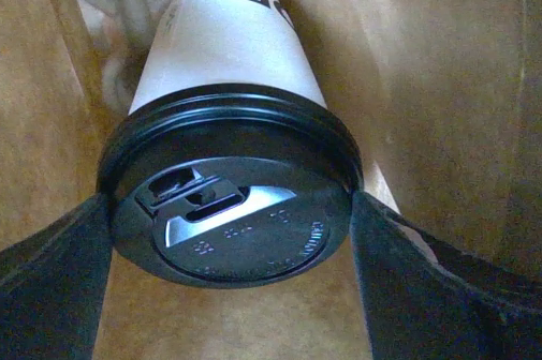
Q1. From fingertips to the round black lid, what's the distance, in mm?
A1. About 34 mm straight-line.

